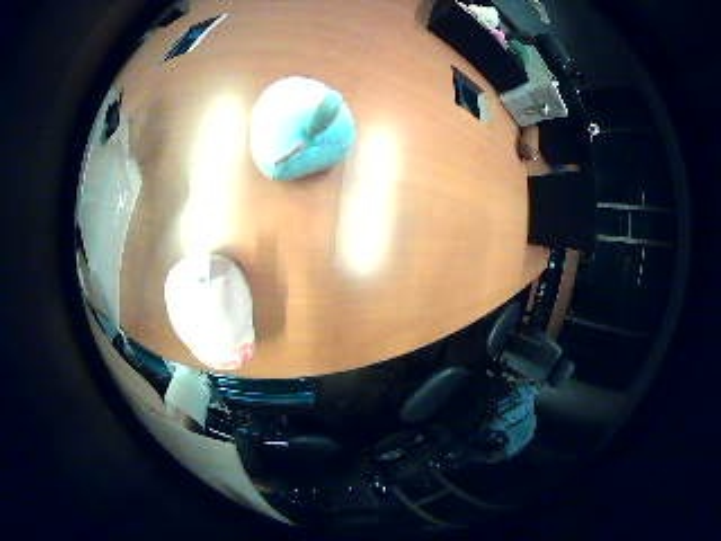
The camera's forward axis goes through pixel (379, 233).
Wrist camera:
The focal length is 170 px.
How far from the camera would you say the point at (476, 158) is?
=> 0.361 m
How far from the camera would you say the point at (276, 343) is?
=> 0.200 m
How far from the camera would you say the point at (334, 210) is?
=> 0.230 m
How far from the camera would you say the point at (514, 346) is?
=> 1.361 m
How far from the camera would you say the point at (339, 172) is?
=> 0.228 m
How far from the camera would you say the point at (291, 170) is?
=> 0.145 m
